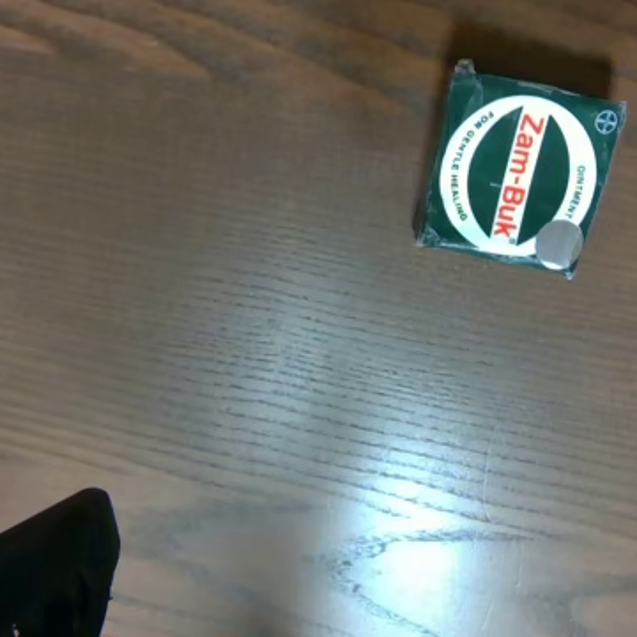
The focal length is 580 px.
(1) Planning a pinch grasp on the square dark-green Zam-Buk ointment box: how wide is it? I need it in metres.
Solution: 0.060 metres
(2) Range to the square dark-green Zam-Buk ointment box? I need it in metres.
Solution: 0.199 metres
